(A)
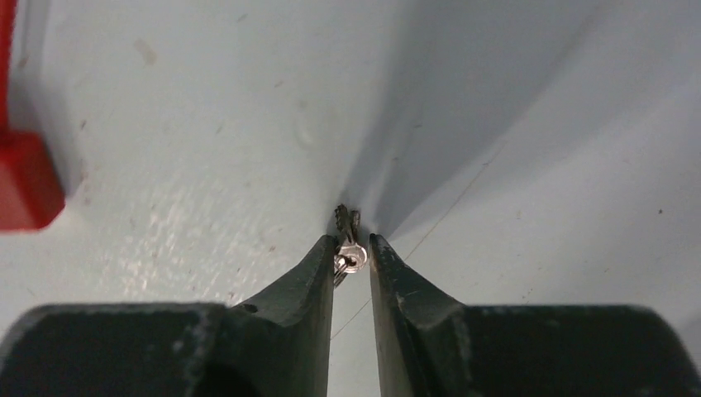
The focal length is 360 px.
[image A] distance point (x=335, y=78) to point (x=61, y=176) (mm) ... 106
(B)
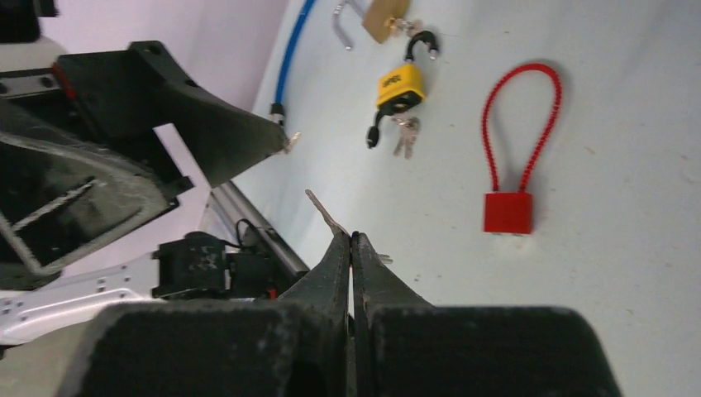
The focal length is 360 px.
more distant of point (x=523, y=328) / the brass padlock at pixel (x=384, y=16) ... brass padlock at pixel (x=384, y=16)
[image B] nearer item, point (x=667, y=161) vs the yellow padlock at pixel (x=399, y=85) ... point (x=667, y=161)
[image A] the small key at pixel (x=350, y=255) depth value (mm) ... 152
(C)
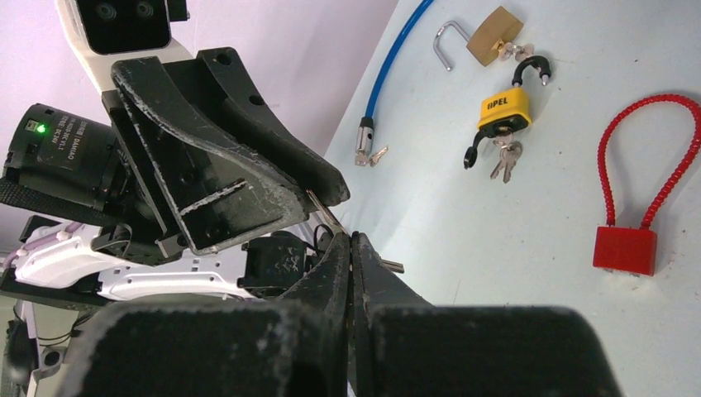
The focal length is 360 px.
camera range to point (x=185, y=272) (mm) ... 441
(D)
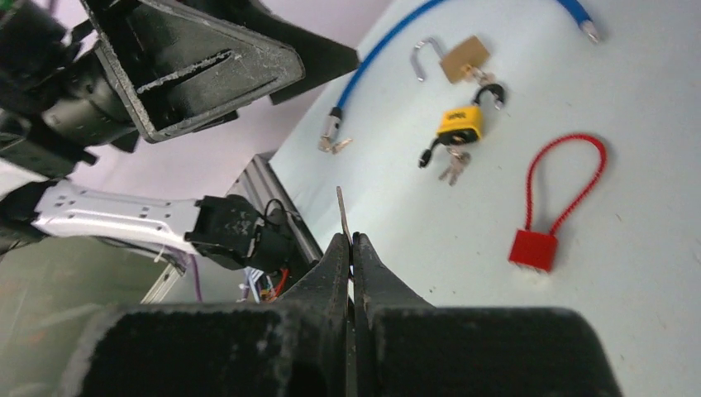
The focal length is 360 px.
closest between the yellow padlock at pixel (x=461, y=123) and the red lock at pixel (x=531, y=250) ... red lock
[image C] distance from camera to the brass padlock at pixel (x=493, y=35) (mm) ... 401
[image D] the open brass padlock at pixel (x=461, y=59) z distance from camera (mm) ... 459
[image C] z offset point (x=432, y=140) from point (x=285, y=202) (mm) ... 322
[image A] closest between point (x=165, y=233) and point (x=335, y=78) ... point (x=335, y=78)
